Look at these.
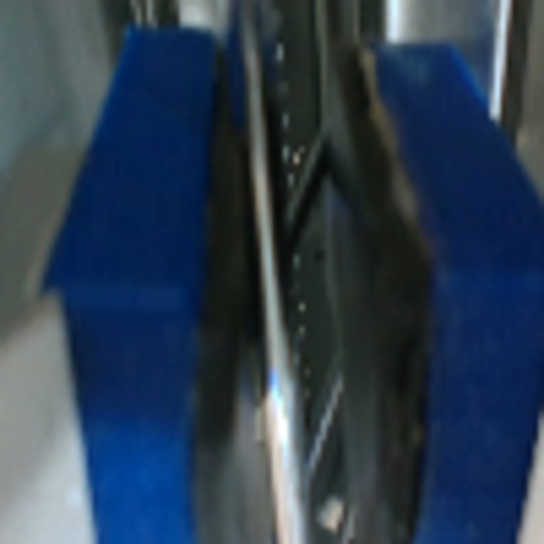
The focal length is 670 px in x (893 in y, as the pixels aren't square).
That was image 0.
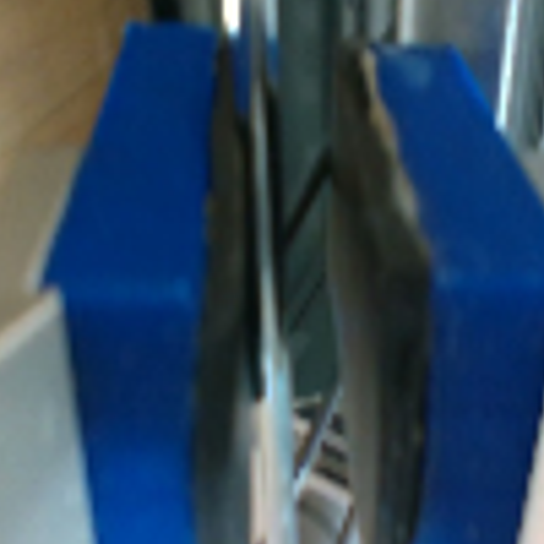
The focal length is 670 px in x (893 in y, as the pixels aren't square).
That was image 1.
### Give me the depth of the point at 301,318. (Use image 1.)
about 28.3 centimetres

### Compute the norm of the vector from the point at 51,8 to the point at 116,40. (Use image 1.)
about 2.5 centimetres

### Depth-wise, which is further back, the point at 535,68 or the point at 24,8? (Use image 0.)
the point at 535,68

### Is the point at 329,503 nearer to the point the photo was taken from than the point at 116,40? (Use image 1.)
nope

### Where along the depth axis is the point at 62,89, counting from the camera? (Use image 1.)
about 17.4 centimetres

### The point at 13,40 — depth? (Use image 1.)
about 15.9 centimetres

